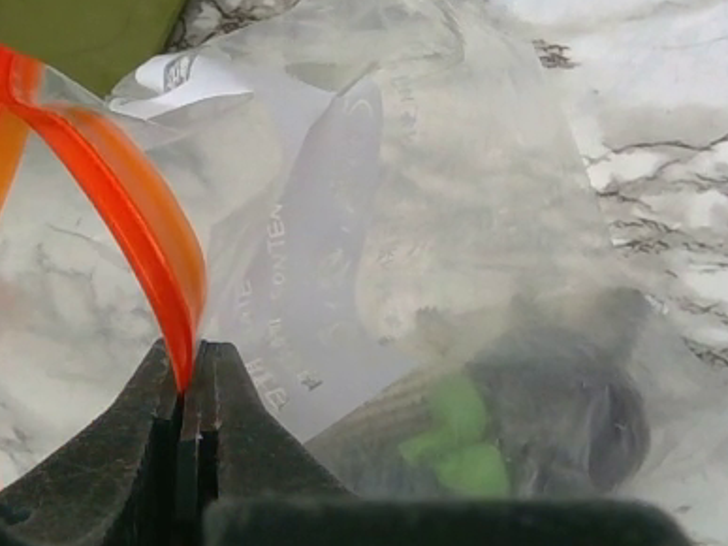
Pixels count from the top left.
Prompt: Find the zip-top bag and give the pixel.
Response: (407, 174)

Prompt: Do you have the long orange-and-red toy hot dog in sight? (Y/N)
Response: N

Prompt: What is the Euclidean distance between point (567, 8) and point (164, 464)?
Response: 35.7cm

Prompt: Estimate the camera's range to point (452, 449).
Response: 31.6cm

